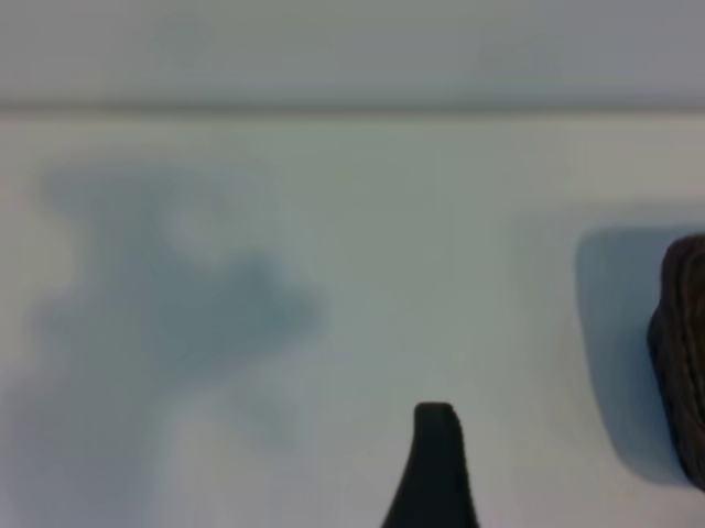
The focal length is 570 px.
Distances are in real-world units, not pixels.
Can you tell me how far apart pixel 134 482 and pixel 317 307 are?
175 mm

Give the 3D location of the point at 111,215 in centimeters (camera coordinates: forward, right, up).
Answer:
(44.8, -19.4, 2.7)

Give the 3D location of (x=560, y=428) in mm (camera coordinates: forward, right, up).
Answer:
(432, 151, -135)

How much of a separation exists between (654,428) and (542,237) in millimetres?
168

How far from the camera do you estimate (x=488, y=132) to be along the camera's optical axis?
0.498 meters

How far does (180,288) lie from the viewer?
0.438 meters

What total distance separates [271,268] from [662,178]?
0.347 metres

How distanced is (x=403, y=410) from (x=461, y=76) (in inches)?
10.85

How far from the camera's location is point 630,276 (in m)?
0.472

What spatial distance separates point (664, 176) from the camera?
501 mm

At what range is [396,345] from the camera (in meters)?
0.439

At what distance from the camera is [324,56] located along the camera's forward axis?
448 millimetres

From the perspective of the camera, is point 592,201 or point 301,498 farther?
point 592,201

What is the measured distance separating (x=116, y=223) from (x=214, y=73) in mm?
142

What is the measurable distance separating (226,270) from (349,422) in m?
0.150

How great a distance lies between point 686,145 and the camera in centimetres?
51.3

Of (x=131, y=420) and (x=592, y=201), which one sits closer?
(x=131, y=420)

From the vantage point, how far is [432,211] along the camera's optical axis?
47.3 cm

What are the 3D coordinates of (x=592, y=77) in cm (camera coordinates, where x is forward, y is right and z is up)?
(48.7, 19.8, 14.6)

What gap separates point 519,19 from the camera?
1.407 feet
